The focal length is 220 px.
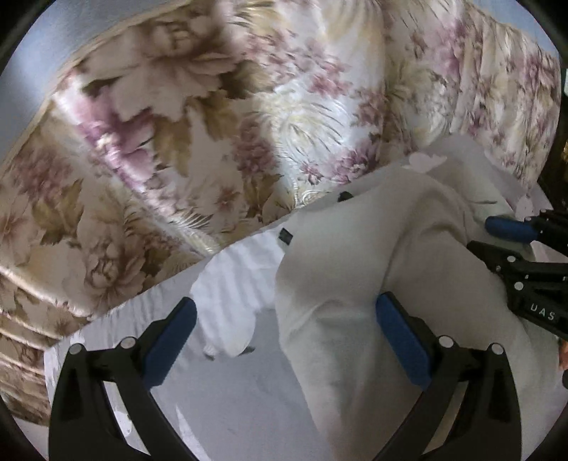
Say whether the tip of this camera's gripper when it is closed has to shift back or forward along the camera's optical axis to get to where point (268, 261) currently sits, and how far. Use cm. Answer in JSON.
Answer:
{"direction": "forward", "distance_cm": 7.8}

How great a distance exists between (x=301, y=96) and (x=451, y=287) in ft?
0.821

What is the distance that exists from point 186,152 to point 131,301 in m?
0.198

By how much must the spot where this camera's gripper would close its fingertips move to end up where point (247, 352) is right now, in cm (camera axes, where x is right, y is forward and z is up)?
(-3.2, 3.7, -6.9)

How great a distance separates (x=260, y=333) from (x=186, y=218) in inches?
6.45

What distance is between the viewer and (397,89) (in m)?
0.296

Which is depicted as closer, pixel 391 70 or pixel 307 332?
pixel 307 332

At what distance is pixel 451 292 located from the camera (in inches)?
3.58

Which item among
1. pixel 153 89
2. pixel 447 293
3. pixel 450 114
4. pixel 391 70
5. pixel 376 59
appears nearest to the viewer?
pixel 447 293

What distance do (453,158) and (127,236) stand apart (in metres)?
0.506

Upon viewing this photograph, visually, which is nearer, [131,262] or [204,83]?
[204,83]

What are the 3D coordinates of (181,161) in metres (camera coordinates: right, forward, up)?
(-0.106, 0.200, 0.073)

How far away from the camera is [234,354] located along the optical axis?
16.8 cm

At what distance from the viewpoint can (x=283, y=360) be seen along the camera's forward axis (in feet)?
0.517

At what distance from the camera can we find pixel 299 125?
0.269 meters

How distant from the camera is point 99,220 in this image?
23.9 cm

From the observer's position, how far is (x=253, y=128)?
0.919 feet

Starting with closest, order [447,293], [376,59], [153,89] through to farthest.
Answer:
[447,293]
[153,89]
[376,59]

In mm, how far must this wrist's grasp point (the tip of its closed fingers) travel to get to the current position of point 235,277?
91

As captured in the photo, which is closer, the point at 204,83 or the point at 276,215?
the point at 204,83

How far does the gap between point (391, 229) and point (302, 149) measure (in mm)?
240

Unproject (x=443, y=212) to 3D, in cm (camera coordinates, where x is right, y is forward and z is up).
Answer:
(10.3, 11.3, 1.3)

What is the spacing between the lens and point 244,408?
0.140 m

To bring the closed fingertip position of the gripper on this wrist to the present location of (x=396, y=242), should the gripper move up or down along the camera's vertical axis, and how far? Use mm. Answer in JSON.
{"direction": "up", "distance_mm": 30}

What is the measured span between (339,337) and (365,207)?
69 millimetres

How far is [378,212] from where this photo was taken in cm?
10.8

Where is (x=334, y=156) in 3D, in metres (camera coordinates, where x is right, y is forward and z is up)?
(0.073, 0.300, 0.111)
